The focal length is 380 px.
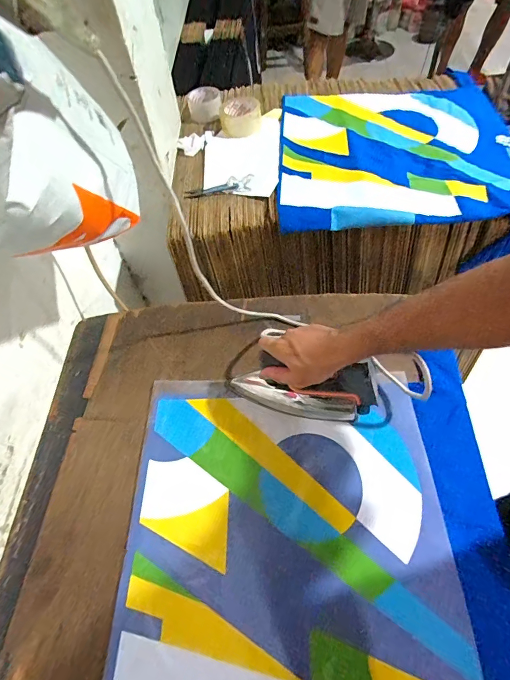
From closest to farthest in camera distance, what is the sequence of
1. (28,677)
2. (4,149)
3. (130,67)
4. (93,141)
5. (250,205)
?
1. (4,149)
2. (93,141)
3. (28,677)
4. (130,67)
5. (250,205)

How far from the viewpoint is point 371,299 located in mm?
661

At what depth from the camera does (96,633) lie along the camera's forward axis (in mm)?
457

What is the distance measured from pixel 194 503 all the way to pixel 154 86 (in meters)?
0.77

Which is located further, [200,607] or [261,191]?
[261,191]

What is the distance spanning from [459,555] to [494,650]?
0.299ft

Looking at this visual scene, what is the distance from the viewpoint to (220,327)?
0.68m

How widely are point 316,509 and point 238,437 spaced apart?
15.0 centimetres

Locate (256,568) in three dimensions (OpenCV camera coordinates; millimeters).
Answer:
(2, 290, 478)

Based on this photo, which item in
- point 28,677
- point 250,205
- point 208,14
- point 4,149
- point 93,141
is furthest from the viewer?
point 208,14

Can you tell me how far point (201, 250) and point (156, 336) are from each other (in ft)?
0.74

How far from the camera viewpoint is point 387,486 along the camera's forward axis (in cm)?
51.1

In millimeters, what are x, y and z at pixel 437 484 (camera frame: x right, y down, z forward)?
(248, 196, 509)

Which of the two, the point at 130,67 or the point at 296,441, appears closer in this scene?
the point at 296,441

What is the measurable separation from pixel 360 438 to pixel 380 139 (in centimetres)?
73.4

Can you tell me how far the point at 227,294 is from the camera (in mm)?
906

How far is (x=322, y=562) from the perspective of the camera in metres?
0.47

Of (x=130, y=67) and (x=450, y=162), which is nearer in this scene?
(x=130, y=67)

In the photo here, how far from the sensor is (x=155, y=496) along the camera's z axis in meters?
0.54

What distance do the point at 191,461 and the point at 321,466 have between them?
191 millimetres

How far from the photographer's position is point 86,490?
1.771ft

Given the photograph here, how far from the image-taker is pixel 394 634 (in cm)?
42.8

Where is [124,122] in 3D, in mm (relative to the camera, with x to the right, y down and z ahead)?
(-240, -401, 692)
